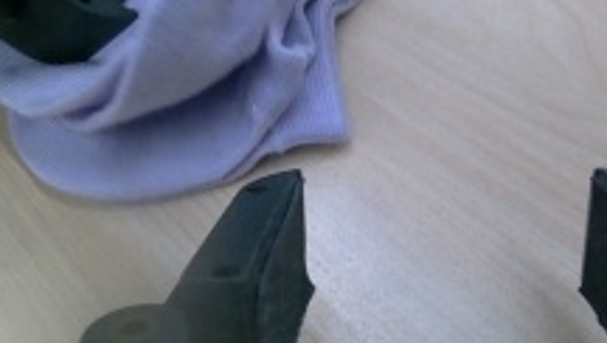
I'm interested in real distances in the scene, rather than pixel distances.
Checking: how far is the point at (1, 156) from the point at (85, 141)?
23 millimeters
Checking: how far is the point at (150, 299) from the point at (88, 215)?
26 millimeters
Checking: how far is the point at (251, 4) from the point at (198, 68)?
18 millimeters
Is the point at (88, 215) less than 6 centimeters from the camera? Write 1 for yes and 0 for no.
0
